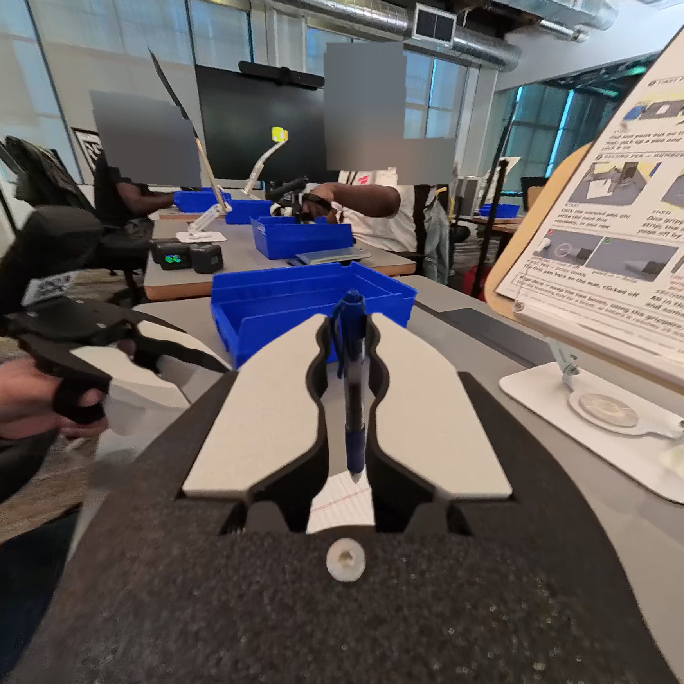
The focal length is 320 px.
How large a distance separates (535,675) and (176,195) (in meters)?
2.234

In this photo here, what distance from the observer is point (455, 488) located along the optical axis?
0.063 meters

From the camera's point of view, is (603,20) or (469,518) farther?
(603,20)

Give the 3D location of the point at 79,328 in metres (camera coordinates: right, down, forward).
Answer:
(-0.207, -0.010, 0.255)

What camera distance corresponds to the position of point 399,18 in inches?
157.91

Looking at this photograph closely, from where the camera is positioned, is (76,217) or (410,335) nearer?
(410,335)

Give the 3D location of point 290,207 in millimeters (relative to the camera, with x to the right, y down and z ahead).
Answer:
(-191, -495, 1173)

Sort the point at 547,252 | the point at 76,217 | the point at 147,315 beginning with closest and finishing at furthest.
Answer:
the point at 76,217 → the point at 147,315 → the point at 547,252

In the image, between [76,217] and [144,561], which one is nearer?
[144,561]

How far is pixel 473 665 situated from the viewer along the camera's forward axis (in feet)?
0.128

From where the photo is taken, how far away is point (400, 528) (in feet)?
0.858

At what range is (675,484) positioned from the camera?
30.5cm

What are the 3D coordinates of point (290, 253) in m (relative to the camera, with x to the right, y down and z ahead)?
(-0.160, -0.274, 0.990)

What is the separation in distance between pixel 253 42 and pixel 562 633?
5766mm

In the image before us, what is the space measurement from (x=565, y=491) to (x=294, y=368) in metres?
0.071

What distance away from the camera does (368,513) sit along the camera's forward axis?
0.897 feet

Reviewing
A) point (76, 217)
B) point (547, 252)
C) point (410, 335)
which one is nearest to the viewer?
point (410, 335)

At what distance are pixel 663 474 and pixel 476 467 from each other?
0.405 m

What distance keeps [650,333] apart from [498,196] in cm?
109.5

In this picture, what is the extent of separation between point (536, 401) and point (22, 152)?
256.5 cm

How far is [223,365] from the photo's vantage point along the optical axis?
11.91 inches

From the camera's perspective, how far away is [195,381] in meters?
0.440

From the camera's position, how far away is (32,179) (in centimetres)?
178.5
